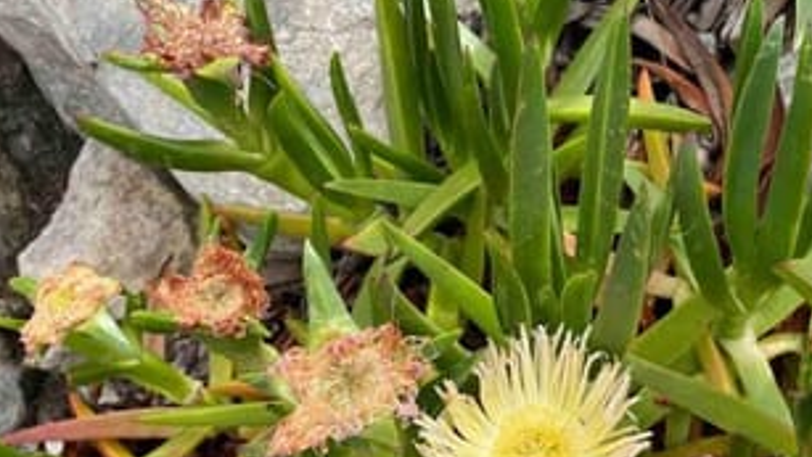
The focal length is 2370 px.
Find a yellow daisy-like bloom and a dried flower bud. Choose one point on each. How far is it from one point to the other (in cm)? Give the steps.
Yellow daisy-like bloom: at (538, 447), depth ≈ 82.3 cm
Dried flower bud: at (345, 386), depth ≈ 76.6 cm
Difference across the image ≈ 6.4 cm
Depth difference = 82.3 - 76.6 = 5.7 cm
Distance = √(difference across the image² + depth difference²) = √(6.4² + 5.7²) = 8.6 cm
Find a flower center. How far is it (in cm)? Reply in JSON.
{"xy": [532, 453], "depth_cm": 82.2}
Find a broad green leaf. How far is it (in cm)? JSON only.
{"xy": [715, 405], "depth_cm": 85.6}
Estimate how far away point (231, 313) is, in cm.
79.8
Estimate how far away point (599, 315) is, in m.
0.858
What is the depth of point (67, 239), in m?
1.082
